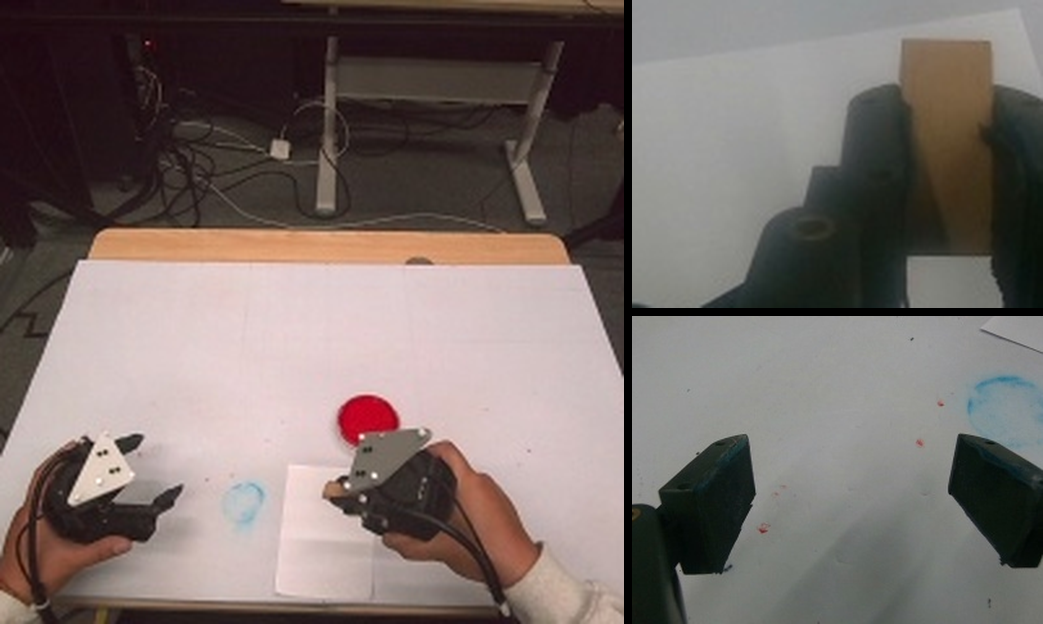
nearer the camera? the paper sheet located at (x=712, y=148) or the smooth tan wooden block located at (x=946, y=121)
Of the paper sheet located at (x=712, y=148) and the smooth tan wooden block located at (x=946, y=121), the lower depth value goes to the smooth tan wooden block.

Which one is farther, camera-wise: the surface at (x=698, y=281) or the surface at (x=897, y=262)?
Between the surface at (x=698, y=281) and the surface at (x=897, y=262), the more distant from the lens is the surface at (x=698, y=281).

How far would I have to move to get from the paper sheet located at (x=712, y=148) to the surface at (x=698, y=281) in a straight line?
Taking depth into account, the paper sheet located at (x=712, y=148) and the surface at (x=698, y=281) are 1.5 inches apart.

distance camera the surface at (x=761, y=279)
In camera coordinates, the surface at (x=761, y=279) has a depth of 2.7 inches.

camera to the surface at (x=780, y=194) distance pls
From the look of it, the surface at (x=780, y=194) is 6.9 inches from the camera.

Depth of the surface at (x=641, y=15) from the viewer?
The distance between the lens and the surface at (x=641, y=15) is 7.5 inches.

